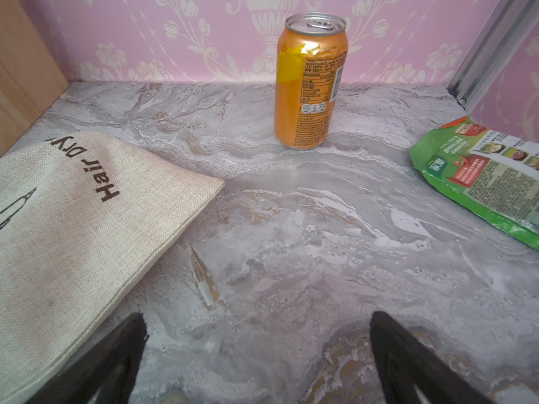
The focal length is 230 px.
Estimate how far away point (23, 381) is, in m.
0.11
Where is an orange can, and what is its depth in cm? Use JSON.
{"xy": [312, 49], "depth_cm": 19.5}
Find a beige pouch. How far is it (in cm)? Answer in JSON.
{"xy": [49, 231], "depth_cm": 13.6}
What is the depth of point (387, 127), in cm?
30.2
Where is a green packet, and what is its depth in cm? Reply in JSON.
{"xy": [508, 177], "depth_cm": 21.7}
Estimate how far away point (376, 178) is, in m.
0.25
